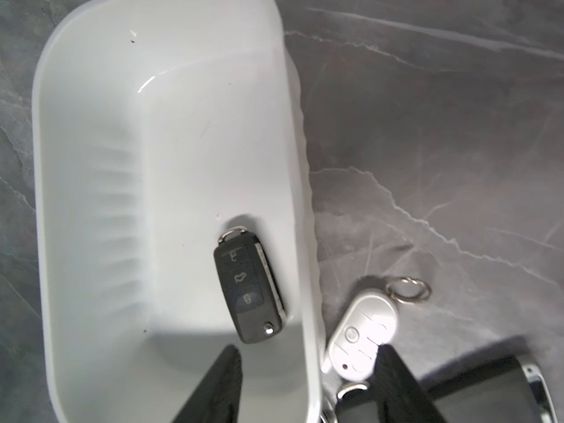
| width of the black flip key @ 247,283 in scene | 3.3 centimeters |
| estimated depth of the black flip key @ 247,283 | 18.9 centimeters |
| viewer distance to the white key fob | 17.9 centimeters |
